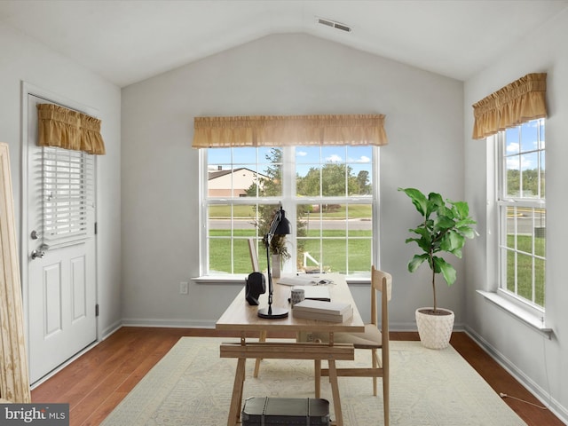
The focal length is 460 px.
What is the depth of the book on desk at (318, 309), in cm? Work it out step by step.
Edges: (292, 307), (352, 314)
Real size ~ 33.9 cm
Apparent size = sqrt((352 - 292)**2 + (314 - 307)**2) = 60 px
Distance from the camera = focal length * real size / apparent size = 460 * 33.9 / 60 = 259.9 cm
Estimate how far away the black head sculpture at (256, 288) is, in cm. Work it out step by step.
Edges: (255, 271), (255, 305)
Real size ~ 21.1 cm
Apparent size = 305 - 271 = 34 px
Distance from the camera = focal length * real size / apparent size = 460 * 21.1 / 34 = 285.5 cm
